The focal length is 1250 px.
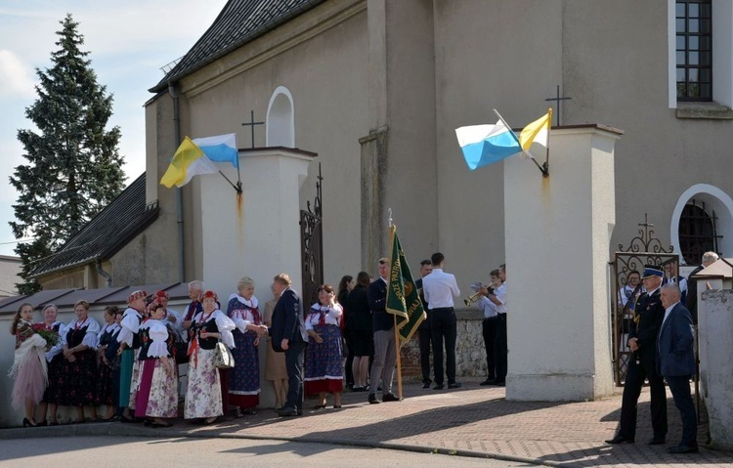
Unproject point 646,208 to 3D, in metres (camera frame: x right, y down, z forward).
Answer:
(4.55, -0.41, 20.25)

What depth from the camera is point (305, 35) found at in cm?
2684

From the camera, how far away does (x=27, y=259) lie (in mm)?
47031

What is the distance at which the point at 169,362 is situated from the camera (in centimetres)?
1500

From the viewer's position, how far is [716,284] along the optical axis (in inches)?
490

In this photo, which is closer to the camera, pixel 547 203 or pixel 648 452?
pixel 648 452

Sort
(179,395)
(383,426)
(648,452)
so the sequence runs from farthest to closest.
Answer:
(179,395), (383,426), (648,452)

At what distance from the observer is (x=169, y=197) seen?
1326 inches

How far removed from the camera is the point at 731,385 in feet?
37.6

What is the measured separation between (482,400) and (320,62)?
12332 millimetres

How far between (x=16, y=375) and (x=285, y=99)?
13.0 m

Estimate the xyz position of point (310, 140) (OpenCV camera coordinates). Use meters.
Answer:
(-1.21, -2.02, 26.78)

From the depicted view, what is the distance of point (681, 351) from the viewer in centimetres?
1150

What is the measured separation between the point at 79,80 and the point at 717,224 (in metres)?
32.0

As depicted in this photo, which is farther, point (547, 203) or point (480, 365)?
point (480, 365)

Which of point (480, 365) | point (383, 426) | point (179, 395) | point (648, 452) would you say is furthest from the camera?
point (480, 365)

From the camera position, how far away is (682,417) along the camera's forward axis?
11.5 meters

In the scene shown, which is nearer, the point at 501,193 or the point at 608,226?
the point at 608,226

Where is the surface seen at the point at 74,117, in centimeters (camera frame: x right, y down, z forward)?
(-1100, -438, 4694)

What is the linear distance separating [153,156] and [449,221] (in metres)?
14.0

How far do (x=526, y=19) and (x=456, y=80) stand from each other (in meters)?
1.92

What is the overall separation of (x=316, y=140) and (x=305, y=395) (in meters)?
11.1

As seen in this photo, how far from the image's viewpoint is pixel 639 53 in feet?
66.9
